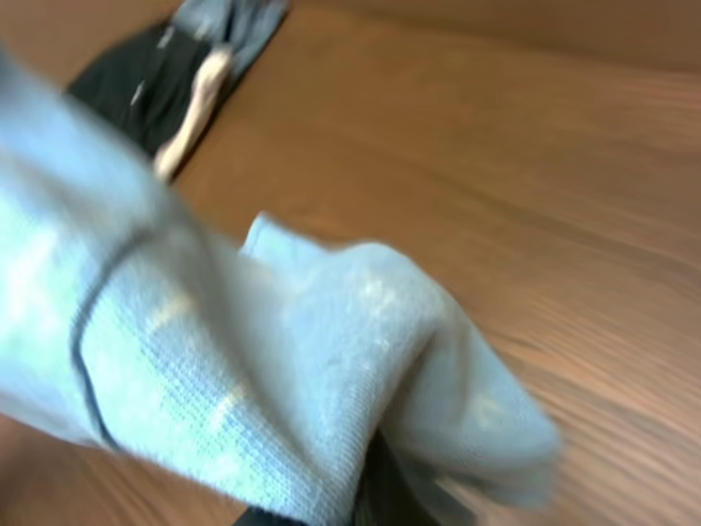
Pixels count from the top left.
What's the z-distance of the spot at column 170, row 27 from the camera (millimeters)? Return JSON. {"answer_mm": 698}
Please give distance of the spot at column 124, row 70 from the spot at column 649, row 491. (in millimeters) Return JSON. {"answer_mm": 774}
Estimate the true distance between the spot at column 281, row 60 and the spot at column 146, row 139. (in millimeters) Return JSON. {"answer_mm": 208}
Can you measure the spot at column 503, row 34 to the spot at column 170, row 27 (millimeters)? Return JSON. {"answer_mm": 492}
What is the distance between the camera and the spot at column 146, row 139 (millimeters)? Return JSON. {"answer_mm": 617}
For this image, determine the depth of the spot at column 649, row 491. (in millimeters) Return JSON. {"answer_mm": 281}
